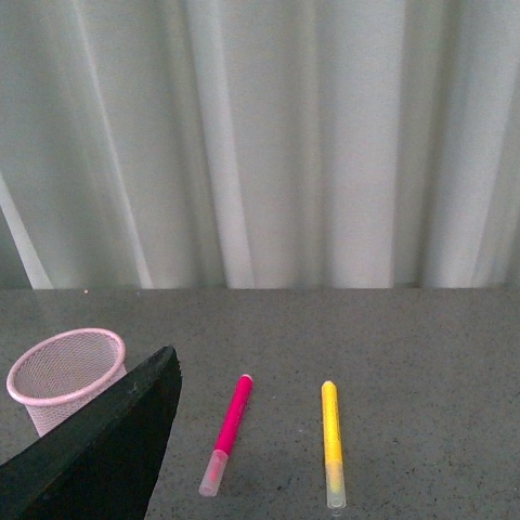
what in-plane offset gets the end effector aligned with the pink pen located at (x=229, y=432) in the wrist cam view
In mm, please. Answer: Left by 89 mm; down by 271 mm.
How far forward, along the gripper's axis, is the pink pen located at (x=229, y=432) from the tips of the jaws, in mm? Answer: 196 mm.
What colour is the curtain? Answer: The curtain is a pale greyish white.
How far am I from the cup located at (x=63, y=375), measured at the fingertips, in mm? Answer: 370 mm.
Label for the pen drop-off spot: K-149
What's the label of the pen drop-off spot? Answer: K-149
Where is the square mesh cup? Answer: The mesh cup is round, not square, and it's on the left of the table.
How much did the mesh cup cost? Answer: I can't tell its price from the photo.
